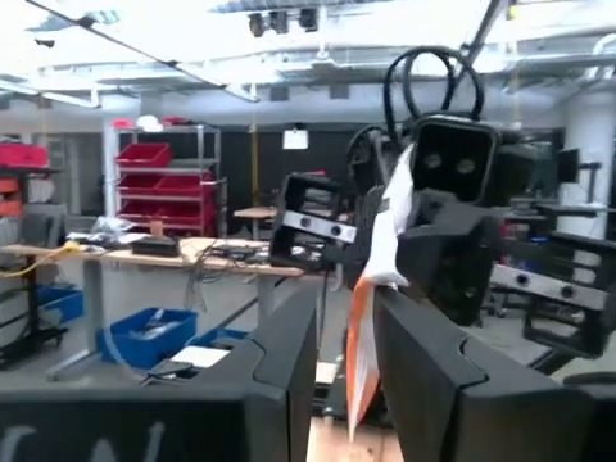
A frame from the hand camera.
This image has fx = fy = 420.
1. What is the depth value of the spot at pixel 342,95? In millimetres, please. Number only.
4945
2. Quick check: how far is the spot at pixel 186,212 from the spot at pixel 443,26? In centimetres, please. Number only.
329.8
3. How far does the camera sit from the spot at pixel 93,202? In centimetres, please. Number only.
506.9
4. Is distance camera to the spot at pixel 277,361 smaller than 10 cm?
yep
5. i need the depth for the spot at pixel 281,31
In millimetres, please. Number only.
4325
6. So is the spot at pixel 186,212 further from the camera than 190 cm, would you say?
yep
